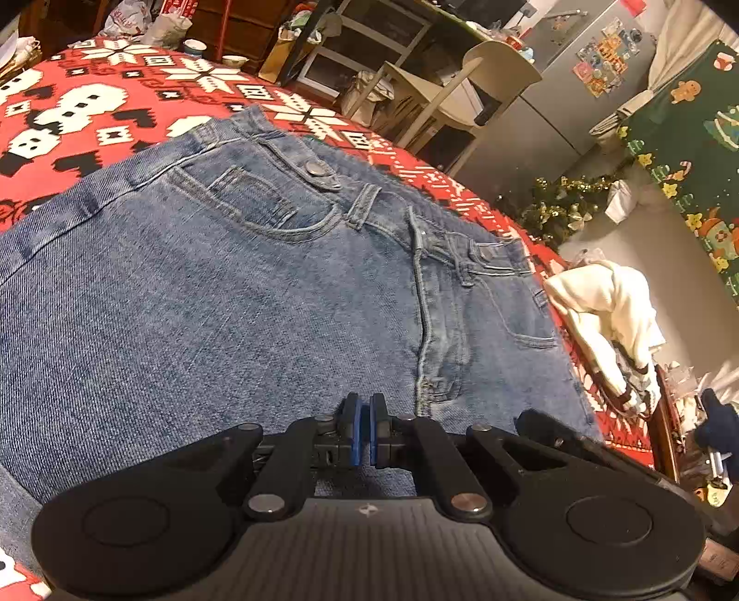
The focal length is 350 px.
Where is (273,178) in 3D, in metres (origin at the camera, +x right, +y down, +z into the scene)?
(-0.066, -0.099, 0.215)

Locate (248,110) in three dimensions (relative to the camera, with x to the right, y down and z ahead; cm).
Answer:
(-10.1, -17.8, 23.6)

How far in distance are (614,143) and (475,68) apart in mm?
878

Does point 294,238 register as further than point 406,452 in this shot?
Yes

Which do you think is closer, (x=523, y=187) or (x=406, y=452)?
(x=406, y=452)

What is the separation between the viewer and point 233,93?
0.892ft

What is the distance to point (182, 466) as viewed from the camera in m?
0.07

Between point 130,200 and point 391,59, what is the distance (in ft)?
6.10

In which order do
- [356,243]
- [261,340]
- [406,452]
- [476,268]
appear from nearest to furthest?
1. [406,452]
2. [261,340]
3. [356,243]
4. [476,268]

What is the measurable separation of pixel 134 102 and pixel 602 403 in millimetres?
585

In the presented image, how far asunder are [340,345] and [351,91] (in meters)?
1.72

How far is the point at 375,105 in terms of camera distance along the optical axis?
4.771 ft

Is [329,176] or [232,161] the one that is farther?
[329,176]

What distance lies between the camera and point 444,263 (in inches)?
10.44

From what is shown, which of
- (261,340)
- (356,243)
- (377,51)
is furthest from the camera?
(377,51)

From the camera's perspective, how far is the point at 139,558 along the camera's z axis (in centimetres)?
3.6

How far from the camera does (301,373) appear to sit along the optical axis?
158 mm

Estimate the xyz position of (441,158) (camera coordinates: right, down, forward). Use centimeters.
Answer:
(35.2, -79.7, 151.4)

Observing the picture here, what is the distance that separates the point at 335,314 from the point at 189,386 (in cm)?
8.5

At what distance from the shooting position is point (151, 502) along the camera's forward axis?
0.167ft

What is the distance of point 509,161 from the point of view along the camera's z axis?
4.949 feet

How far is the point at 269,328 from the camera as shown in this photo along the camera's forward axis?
16.0cm

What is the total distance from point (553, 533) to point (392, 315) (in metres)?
0.17
